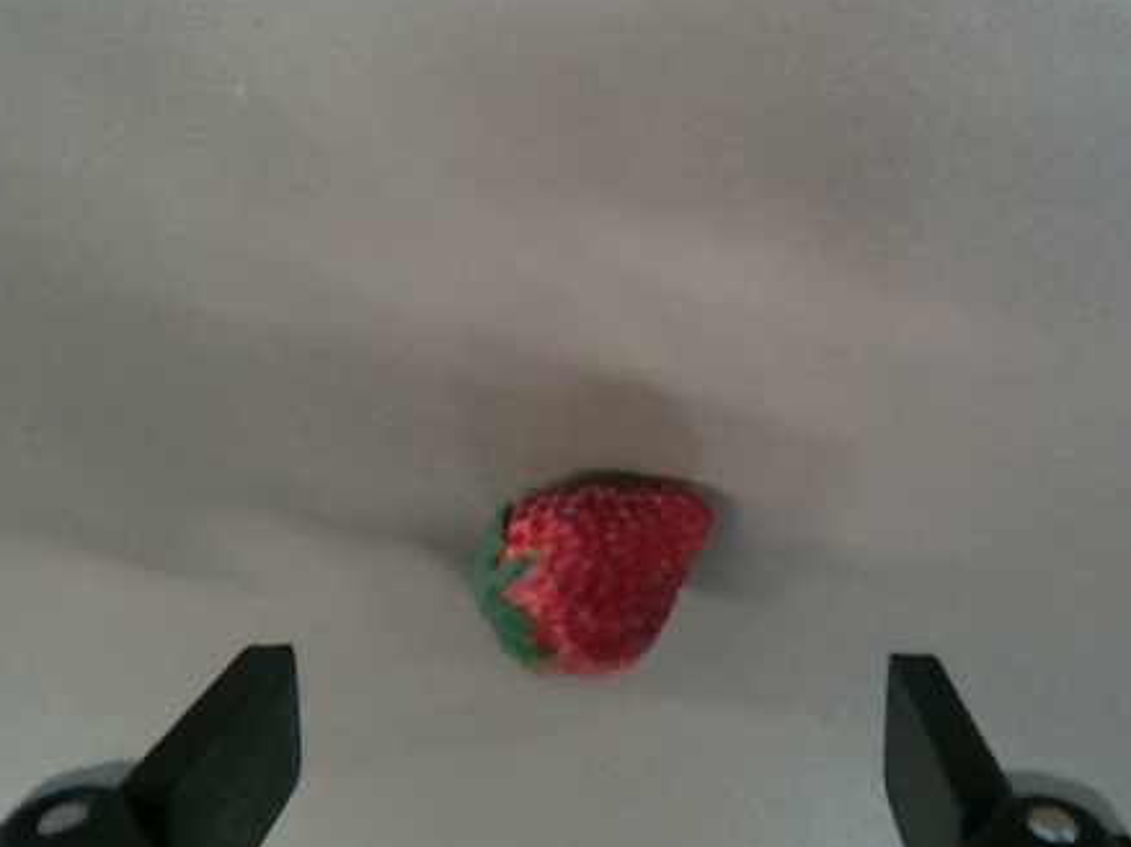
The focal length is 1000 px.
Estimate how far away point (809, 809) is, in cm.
20.8
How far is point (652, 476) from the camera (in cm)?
17.3
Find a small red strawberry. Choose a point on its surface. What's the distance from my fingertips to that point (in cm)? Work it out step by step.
Where the fingertips would meet: pixel (601, 670), depth: about 16.4 cm
Small red strawberry: pixel (584, 561), depth: about 15.7 cm
Forward = object depth - fingertip depth = 15.7 - 16.4 = -0.7 cm
Right of the fingertips: about -0.2 cm
Down from the fingertips: about -2.0 cm
Distance = sqrt(forward^2 + right^2 + down^2) = sqrt((-0.7)^2 + (-0.2)^2 + (-2.0)^2) = 2.1 cm
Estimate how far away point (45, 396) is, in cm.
16.7
